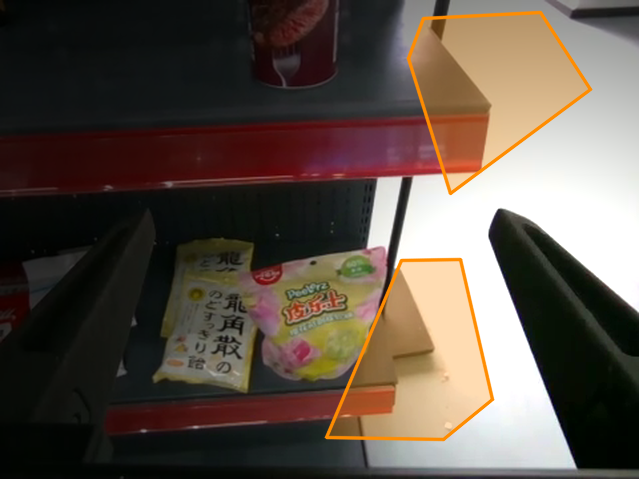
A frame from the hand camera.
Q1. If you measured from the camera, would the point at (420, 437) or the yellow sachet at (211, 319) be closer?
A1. the yellow sachet at (211, 319)

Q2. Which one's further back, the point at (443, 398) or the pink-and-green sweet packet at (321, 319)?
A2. the point at (443, 398)

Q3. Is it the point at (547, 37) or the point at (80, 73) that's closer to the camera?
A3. the point at (80, 73)

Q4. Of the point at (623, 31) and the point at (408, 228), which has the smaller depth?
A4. the point at (408, 228)

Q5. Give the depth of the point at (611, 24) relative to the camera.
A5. approx. 2.98 meters

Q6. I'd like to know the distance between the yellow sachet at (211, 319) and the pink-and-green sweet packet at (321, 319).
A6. approx. 0.19 meters

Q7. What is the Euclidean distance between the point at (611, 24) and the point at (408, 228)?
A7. approx. 2.44 meters

